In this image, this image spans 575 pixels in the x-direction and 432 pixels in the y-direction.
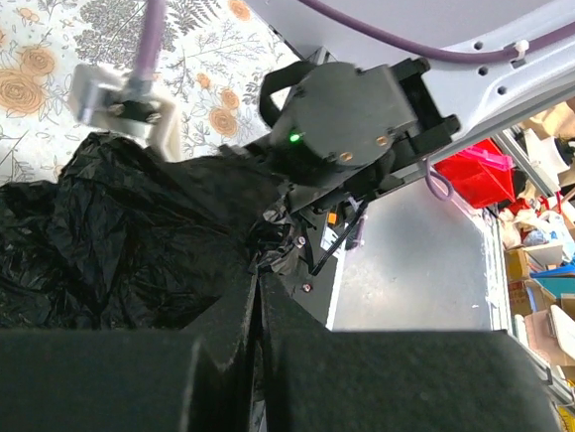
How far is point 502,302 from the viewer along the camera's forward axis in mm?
852

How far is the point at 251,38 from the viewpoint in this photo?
0.607 m

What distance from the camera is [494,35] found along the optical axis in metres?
0.295

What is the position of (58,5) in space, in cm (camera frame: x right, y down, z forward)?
(-22.7, -20.8, 40.5)

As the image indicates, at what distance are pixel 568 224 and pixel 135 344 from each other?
3.914 metres

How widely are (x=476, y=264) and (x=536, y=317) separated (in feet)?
5.389

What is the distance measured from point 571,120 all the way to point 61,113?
164.9 centimetres

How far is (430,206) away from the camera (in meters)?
0.793

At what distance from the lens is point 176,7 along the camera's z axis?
523 millimetres

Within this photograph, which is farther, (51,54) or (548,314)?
(548,314)

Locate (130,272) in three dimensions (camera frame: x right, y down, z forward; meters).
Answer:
(-0.092, 0.033, 0.244)

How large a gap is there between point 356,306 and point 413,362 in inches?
20.85

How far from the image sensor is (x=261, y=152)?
0.887ft

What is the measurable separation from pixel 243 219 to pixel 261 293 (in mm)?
128

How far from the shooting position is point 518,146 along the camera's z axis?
4.176 ft

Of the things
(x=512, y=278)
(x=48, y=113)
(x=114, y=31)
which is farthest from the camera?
(x=512, y=278)

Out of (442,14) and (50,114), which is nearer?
(50,114)

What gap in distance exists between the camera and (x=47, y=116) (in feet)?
1.172

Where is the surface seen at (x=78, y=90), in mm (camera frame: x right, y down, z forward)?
(-104, -62, 205)

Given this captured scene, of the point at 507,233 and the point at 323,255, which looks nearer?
the point at 323,255

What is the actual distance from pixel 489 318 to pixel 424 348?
0.849m

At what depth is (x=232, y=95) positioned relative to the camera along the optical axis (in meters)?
0.535

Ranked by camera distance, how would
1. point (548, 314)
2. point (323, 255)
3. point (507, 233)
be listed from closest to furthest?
point (323, 255), point (548, 314), point (507, 233)
